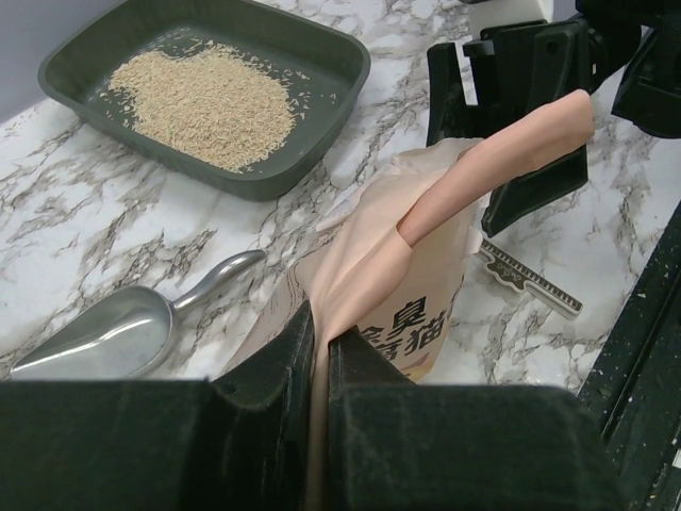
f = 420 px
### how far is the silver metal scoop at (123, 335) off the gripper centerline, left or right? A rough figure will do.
8 in to the left

